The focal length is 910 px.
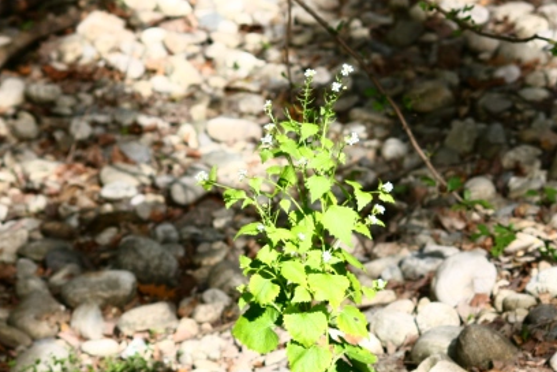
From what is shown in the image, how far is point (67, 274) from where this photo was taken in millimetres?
4593

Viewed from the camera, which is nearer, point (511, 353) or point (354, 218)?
point (354, 218)

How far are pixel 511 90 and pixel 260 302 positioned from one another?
10.8ft

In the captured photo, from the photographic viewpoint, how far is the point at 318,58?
19.7ft

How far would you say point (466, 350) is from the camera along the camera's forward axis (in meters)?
3.36

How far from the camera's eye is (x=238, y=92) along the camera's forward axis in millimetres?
5814

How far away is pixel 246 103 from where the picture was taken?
224 inches

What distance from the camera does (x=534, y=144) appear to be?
4971 millimetres

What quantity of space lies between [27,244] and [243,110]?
1.58 m

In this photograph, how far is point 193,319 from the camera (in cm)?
425

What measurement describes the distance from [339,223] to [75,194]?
299cm

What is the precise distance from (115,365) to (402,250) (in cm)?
146

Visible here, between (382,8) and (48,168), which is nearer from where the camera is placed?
(48,168)

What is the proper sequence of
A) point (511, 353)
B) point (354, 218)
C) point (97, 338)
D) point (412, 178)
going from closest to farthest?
1. point (354, 218)
2. point (511, 353)
3. point (97, 338)
4. point (412, 178)

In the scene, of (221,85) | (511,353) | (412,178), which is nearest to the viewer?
(511,353)

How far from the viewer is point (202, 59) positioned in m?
6.08

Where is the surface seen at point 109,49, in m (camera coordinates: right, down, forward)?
(-1.12, -0.90, 6.13)

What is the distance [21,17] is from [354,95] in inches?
96.5

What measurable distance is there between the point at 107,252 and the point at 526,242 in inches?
84.9

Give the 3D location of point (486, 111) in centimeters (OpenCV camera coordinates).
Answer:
(121, -43, 526)

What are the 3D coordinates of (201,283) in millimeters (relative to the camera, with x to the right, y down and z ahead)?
(-383, 485, 4503)

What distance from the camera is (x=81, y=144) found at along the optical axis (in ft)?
18.2
